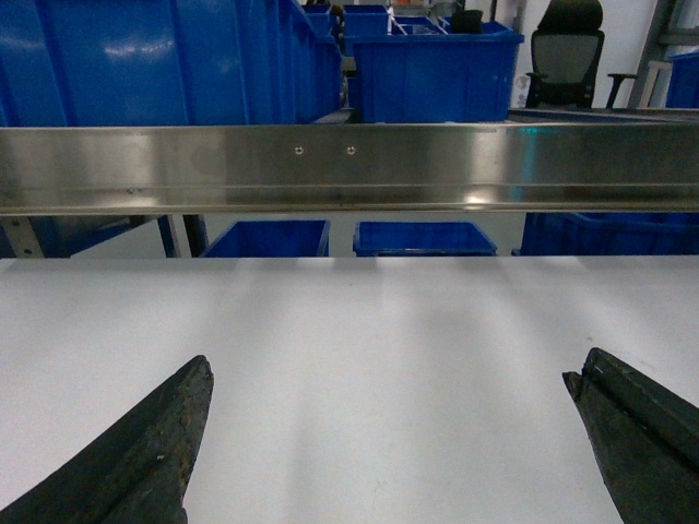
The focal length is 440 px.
The camera's distance to the spot at pixel [206, 454] comes out to 32.6 cm.
Along the camera's viewing axis, the spot at pixel [303, 25] is 61.8 cm out.
The spot at pixel [303, 25] and the spot at pixel [340, 450] sit about 56.6 cm from each other.
From the spot at pixel [298, 271] to the spot at pixel [206, 454] it is 27.5 cm.
The camera is separated from the spot at pixel [140, 301] by 50.3 cm.
The scene depth at the spot at pixel [382, 328] is 46.0 cm.
